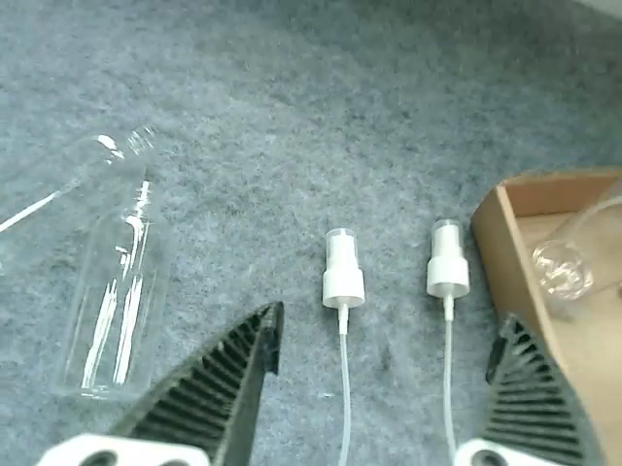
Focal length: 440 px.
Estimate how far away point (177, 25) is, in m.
0.324
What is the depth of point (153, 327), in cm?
23.2
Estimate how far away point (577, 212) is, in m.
0.281
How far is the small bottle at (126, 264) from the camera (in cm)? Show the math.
Physical size ≈ 12.2 cm
Edge pixels: (99, 398), (143, 182)
Size in pixels = √((143 − 99)² + (398 − 182)²) = 220 px
Distance from the camera = focal length × physical size / size in pixels = 440 × 12.2 / 220 = 24.4 cm
